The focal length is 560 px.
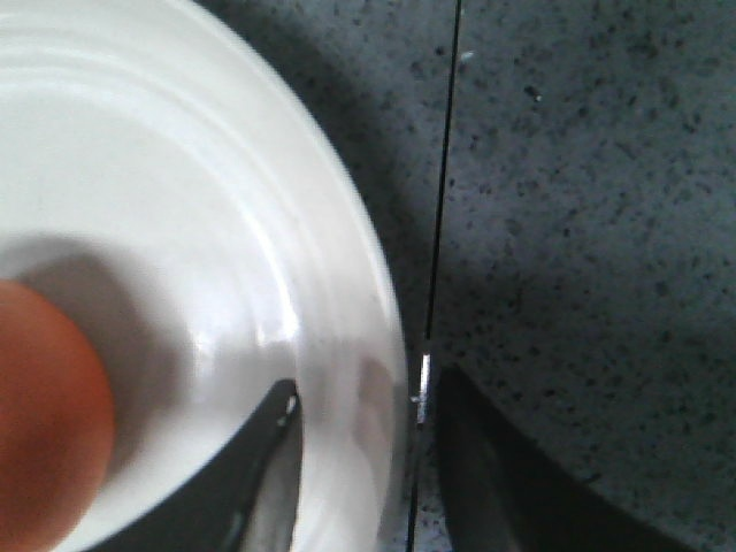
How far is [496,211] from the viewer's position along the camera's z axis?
141 mm

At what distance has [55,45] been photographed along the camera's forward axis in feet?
0.467

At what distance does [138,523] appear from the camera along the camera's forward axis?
67 millimetres

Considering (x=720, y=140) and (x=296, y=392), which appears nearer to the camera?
(x=296, y=392)

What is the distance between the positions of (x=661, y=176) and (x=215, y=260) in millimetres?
110

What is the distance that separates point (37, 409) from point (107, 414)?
0.022 metres

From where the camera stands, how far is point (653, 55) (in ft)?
0.439

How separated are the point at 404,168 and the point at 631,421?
0.275ft

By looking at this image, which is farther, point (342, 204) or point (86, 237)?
point (86, 237)

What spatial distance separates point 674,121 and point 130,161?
13.4 centimetres

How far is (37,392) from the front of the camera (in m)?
0.114

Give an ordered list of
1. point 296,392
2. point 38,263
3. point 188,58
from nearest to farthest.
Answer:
point 296,392 → point 188,58 → point 38,263

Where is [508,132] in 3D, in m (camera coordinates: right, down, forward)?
(0.035, -0.032, 0.139)

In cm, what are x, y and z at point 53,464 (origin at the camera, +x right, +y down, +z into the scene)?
(-6.3, 4.1, 11.5)

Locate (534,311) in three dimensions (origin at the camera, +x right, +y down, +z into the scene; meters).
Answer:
(0.042, 0.012, 0.141)

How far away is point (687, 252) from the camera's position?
13.6 cm

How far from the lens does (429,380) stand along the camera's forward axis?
145 mm

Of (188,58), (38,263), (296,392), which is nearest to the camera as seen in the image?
(296,392)

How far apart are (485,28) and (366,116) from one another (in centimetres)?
3.5

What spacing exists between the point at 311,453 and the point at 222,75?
8.4cm

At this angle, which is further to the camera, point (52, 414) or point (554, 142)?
point (554, 142)

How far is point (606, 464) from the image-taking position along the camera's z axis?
14.1cm

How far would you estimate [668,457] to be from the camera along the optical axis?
0.457ft
